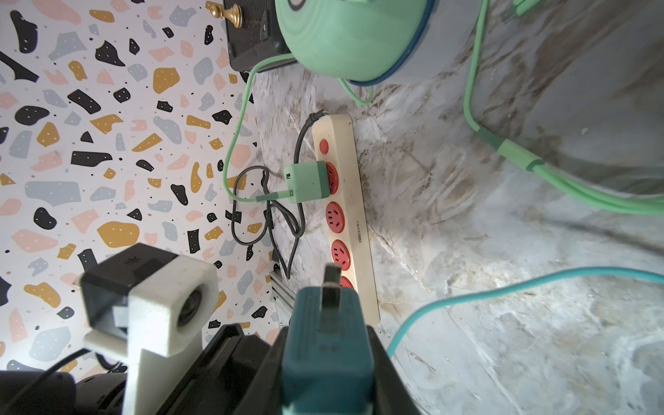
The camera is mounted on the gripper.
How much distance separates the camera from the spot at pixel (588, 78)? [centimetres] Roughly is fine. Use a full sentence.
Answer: The distance between the lens and the spot at pixel (588, 78) is 12 centimetres.
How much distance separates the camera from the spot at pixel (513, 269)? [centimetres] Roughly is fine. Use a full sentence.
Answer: The distance between the lens and the spot at pixel (513, 269) is 16 centimetres.
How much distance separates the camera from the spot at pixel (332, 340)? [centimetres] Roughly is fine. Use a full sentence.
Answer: The distance between the lens and the spot at pixel (332, 340) is 7 centimetres.
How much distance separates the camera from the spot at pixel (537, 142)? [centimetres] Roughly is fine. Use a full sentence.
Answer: The distance between the lens and the spot at pixel (537, 142) is 14 centimetres.
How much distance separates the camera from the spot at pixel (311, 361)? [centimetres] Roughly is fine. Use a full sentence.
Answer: The distance between the lens and the spot at pixel (311, 361) is 7 centimetres.
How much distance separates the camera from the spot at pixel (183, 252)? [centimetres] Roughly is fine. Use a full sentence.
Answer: The distance between the lens and the spot at pixel (183, 252) is 55 centimetres.
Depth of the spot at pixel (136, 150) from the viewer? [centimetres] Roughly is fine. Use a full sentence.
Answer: The spot at pixel (136, 150) appears at a camera distance of 49 centimetres.
